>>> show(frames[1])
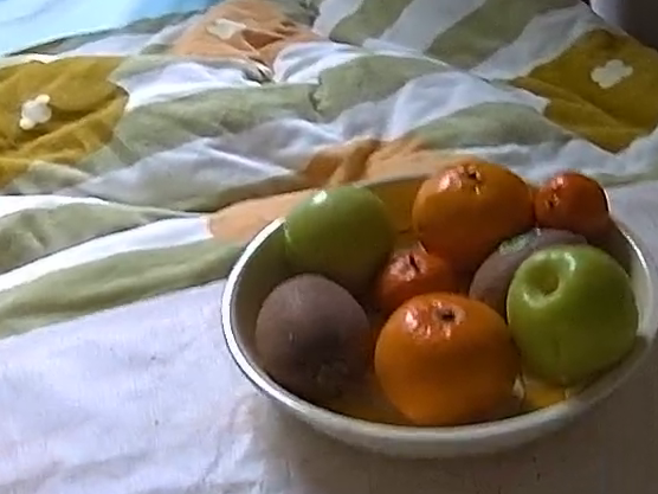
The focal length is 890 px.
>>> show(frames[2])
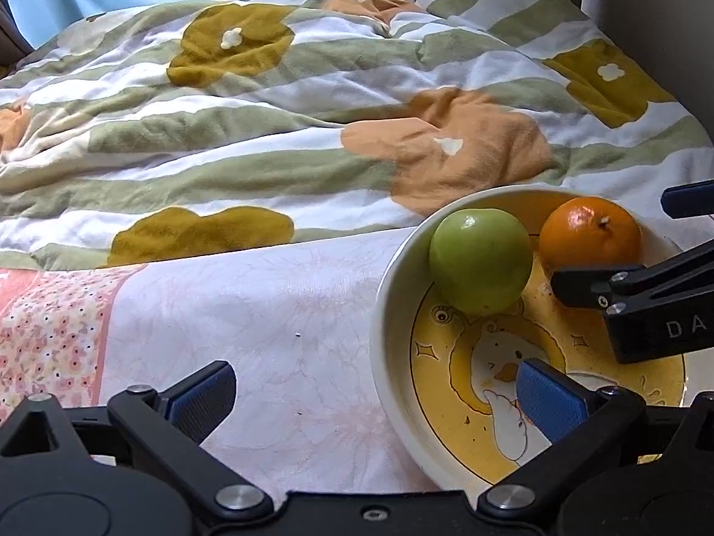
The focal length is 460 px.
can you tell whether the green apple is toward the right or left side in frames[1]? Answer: Right.
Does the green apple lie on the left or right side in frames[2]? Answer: Right.
